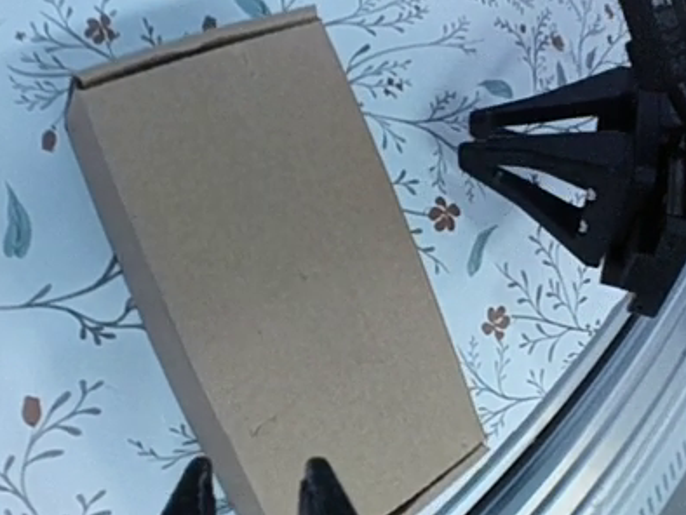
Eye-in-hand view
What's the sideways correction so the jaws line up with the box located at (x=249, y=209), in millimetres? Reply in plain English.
Just about 3 mm left.
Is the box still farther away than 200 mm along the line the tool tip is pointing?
No.
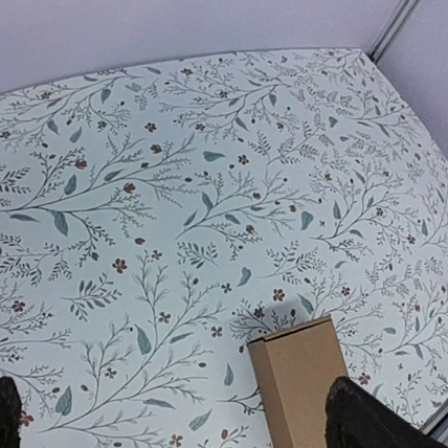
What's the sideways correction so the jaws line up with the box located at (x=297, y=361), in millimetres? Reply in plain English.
Just about 131 mm right.
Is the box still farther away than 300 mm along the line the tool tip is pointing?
No.
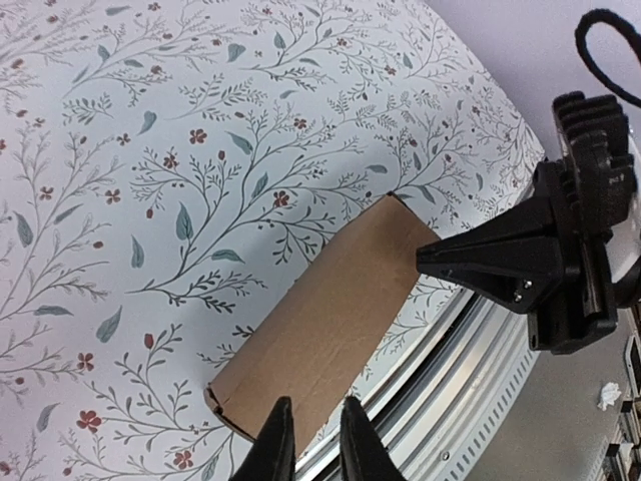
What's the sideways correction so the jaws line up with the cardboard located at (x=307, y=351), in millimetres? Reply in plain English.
Just about 6 mm left.
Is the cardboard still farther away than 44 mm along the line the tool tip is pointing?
Yes.
